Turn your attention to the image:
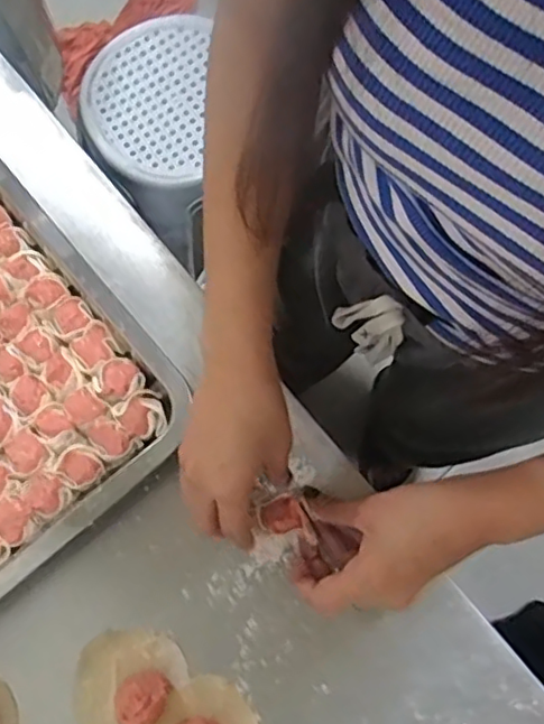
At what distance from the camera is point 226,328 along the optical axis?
39.9 centimetres

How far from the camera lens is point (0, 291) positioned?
506mm

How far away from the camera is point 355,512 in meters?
0.450

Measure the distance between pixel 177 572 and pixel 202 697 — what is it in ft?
0.269

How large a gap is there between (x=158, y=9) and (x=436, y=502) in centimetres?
142.5

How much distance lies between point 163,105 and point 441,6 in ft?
2.635

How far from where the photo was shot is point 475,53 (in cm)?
20.7

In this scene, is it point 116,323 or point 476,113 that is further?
point 116,323

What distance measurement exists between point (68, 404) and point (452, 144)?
1.131ft

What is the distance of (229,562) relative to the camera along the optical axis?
49.0 centimetres

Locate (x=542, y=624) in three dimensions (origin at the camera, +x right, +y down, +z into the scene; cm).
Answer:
(44.3, 43.0, 115.2)

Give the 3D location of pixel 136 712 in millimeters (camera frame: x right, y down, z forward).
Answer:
(-88, 225, 448)

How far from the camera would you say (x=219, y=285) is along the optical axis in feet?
1.295

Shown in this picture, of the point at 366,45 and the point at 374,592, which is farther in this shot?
the point at 374,592

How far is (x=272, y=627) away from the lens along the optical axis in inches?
19.00

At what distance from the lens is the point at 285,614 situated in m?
0.483

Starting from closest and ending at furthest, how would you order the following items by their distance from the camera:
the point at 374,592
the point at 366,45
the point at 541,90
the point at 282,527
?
1. the point at 541,90
2. the point at 366,45
3. the point at 374,592
4. the point at 282,527

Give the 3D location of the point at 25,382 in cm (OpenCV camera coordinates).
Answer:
(-17.9, 1.5, 48.9)

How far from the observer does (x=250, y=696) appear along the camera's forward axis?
47.1cm

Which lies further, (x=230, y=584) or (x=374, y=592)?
(x=230, y=584)

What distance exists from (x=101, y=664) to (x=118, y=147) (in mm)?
680

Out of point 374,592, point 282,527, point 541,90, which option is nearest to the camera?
point 541,90

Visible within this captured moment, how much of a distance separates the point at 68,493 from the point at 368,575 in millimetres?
213
